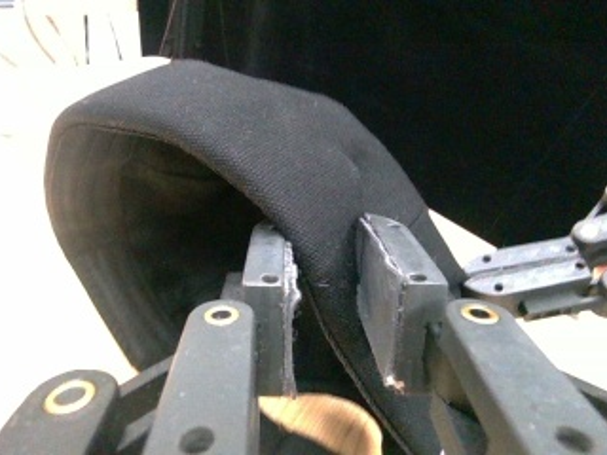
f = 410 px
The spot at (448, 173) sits 1267mm from the camera.
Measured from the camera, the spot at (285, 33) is 1359mm away.
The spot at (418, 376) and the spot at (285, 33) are 1447mm apart.
